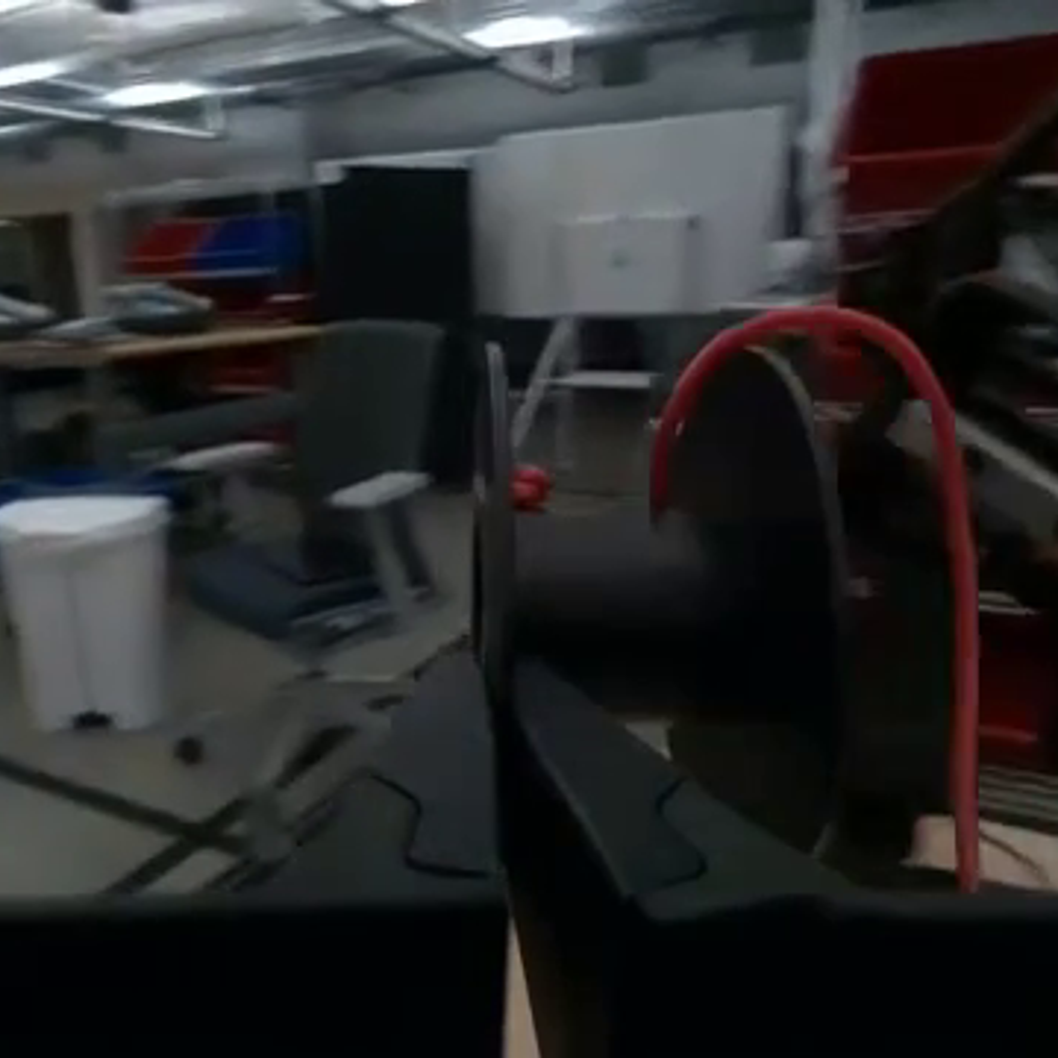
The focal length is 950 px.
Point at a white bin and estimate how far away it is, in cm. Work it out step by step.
Position in the image: (77, 542)
Opposite edges: (10, 612), (163, 612)
Size in pixels = 163 - 10 = 153 px
True size: about 39.6 cm
Depth = focal length * true size / size in pixels = 950 * 39.6 / 153 = 245.9 cm
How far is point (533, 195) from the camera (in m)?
4.882
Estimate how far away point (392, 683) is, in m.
2.635
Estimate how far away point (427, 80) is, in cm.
521.2
